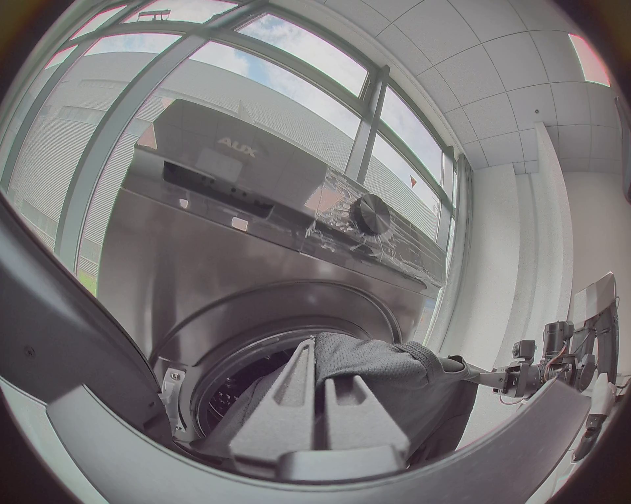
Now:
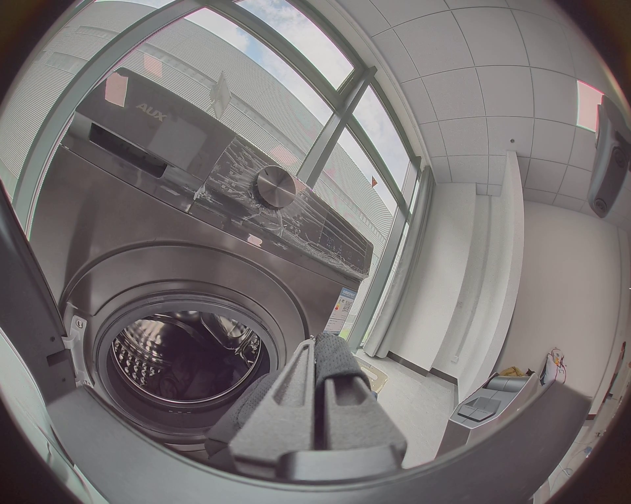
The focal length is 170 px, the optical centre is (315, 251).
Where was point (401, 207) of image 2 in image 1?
[444, 202]
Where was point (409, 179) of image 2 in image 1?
[447, 171]
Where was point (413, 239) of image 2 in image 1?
[462, 234]
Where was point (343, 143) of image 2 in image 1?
[377, 148]
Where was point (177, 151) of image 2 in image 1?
[280, 188]
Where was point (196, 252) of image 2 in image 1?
[308, 289]
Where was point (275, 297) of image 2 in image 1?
[375, 318]
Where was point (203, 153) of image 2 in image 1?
[306, 188]
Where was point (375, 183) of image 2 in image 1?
[414, 183]
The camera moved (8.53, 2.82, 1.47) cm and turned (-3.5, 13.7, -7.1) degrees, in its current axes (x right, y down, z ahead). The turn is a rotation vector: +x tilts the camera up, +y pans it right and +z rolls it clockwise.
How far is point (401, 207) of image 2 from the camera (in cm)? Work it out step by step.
Match in image 1: (444, 202)
Lens distortion: too large to triangulate
Depth by eye: about 211.8 cm
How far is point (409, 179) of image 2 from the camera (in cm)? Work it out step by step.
Match in image 1: (447, 171)
Lens distortion: too large to triangulate
Depth by eye: about 224.1 cm
